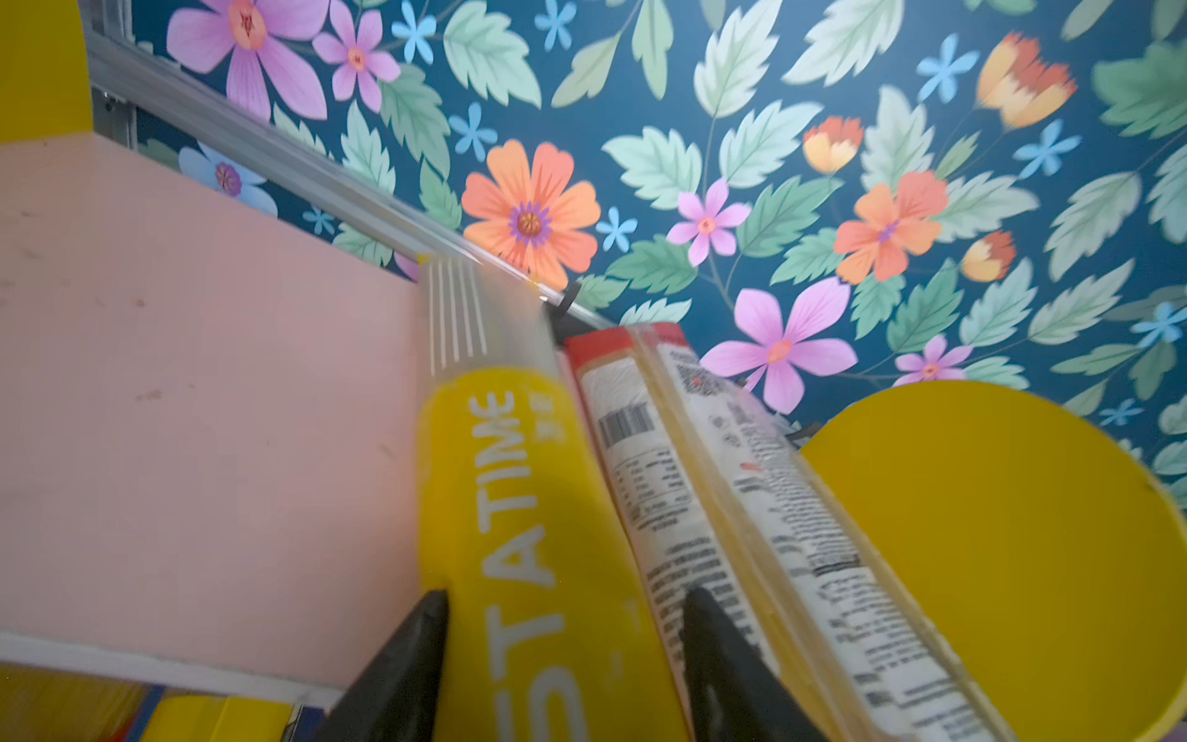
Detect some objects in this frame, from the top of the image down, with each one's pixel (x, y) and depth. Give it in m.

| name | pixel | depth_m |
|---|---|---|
| metal rail | [126, 72] | 0.310 |
| pink board | [208, 405] | 0.137 |

